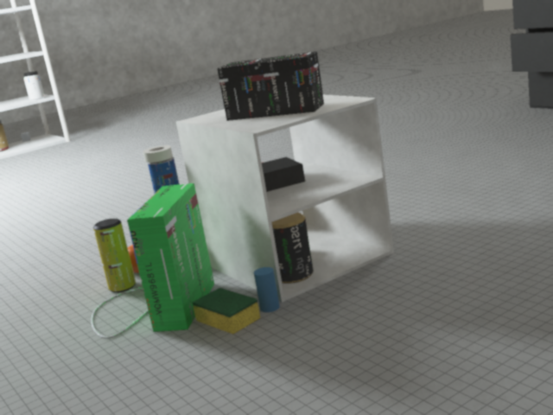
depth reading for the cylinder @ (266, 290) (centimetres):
113
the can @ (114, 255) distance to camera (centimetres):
130
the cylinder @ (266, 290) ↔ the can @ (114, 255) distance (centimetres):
33
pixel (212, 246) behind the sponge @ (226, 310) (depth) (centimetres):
25
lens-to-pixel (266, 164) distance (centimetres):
132
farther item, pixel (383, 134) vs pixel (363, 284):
pixel (383, 134)
